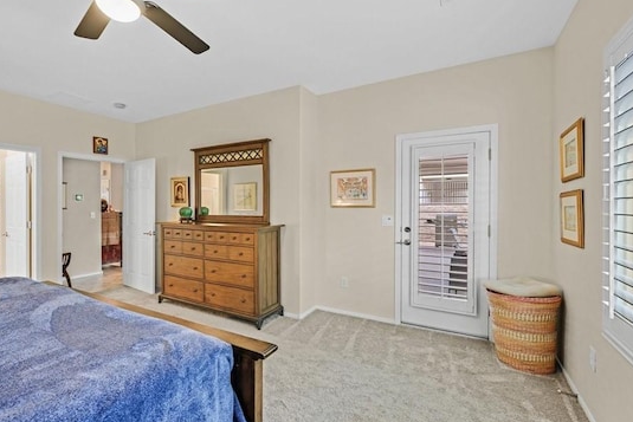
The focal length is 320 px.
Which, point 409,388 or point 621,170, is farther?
point 409,388

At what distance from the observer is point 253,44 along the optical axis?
8.76 feet

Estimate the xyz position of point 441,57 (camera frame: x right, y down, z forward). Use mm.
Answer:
(1165, -1449, 3024)

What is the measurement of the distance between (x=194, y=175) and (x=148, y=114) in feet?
4.11

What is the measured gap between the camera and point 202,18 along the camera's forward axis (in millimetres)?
2272

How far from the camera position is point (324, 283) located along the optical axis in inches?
155

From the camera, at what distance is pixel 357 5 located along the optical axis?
220 centimetres

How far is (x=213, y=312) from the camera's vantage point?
3.72 m

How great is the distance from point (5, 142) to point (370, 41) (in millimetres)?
4342

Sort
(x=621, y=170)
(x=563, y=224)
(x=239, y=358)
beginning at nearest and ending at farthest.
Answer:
(x=239, y=358)
(x=621, y=170)
(x=563, y=224)

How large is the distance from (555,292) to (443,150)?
1.54 meters

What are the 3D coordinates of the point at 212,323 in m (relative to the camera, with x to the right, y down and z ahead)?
(-1.17, 1.25, 3.47)

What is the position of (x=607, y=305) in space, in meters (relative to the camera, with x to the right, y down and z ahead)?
(1.52, 0.50, 1.78)

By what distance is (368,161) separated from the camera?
3.66 meters

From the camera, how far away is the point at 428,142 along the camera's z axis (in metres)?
3.34

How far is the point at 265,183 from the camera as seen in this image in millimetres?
3776

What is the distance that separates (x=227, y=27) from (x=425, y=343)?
3.25 metres

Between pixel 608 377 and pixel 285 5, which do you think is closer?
pixel 608 377

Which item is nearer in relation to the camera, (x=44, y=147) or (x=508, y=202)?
(x=508, y=202)

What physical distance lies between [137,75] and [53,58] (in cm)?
71

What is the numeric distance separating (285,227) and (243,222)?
2.08 ft

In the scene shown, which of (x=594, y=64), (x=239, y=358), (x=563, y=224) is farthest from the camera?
(x=563, y=224)

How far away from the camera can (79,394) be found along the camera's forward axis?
0.88 metres
